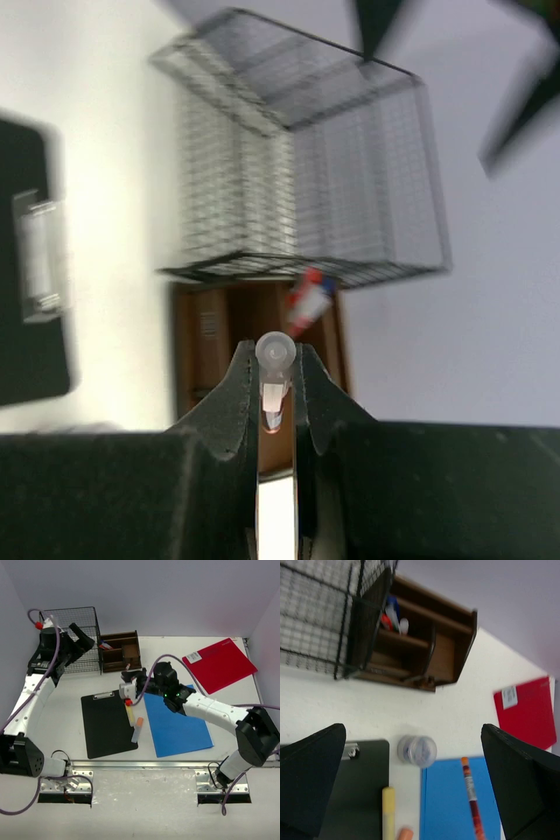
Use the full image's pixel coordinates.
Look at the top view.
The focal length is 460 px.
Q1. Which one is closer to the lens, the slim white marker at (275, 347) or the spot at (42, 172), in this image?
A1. Closer: the slim white marker at (275, 347)

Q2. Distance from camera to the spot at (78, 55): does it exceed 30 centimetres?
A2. Yes

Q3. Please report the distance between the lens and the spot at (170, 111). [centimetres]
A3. Somewhere near 52.9 centimetres.

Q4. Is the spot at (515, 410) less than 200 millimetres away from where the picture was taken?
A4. No

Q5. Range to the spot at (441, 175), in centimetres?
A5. It's about 61.3 centimetres away.

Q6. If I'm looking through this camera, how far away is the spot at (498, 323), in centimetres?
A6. About 53.3 centimetres.

